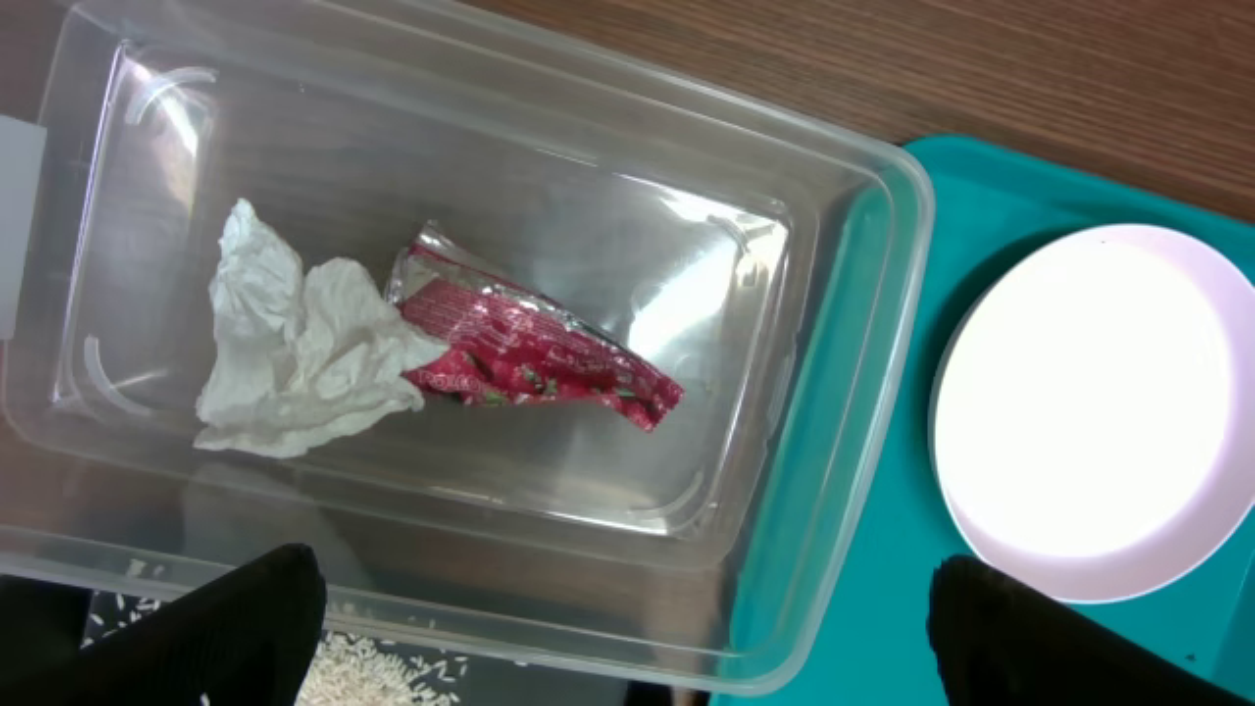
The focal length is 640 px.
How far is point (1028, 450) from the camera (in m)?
0.318
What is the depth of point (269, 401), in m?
0.261
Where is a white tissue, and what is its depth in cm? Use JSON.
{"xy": [320, 346], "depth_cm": 23.8}
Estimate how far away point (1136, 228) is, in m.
0.295
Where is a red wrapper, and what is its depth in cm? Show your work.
Location: (530, 355)
Endpoints: (492, 402), (556, 302)
Size in pixels = sqrt((556 - 492)^2 + (402 - 302)^2) = 119 px
Physical size ≈ 5.0 cm
Distance from the camera = focal length * physical size / size in pixels = 640 * 5.0 / 119 = 26.9 cm
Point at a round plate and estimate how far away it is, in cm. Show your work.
Location: (1091, 424)
Endpoints: (1093, 230), (1093, 601)
Size in pixels = 601 - 230 = 371 px
Physical size ≈ 18.4 cm
Distance from the camera = focal length * physical size / size in pixels = 640 * 18.4 / 371 = 31.7 cm
